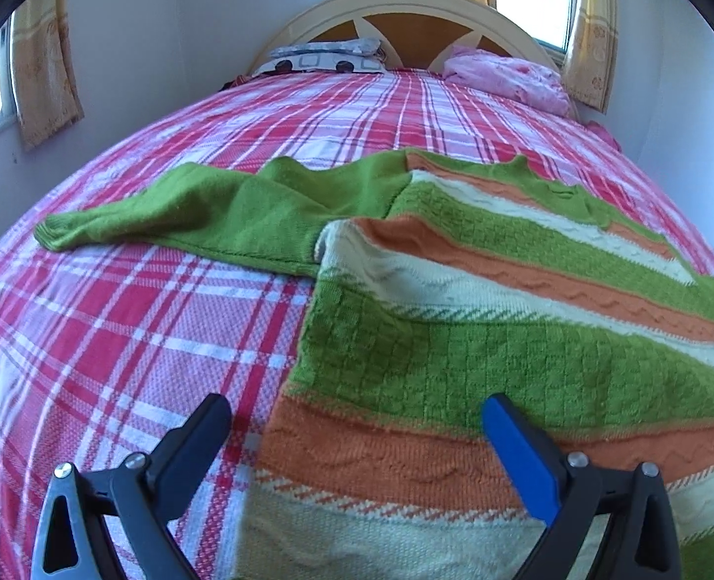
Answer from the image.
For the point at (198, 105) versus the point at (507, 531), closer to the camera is the point at (507, 531).
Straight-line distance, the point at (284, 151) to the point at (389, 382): 280 millimetres.
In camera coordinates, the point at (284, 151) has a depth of 299 millimetres.
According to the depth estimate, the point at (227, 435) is 96 millimetres from the camera.
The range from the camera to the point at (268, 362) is 125 millimetres.
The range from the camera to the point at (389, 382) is 112 millimetres.
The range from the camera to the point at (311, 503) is 78 millimetres.
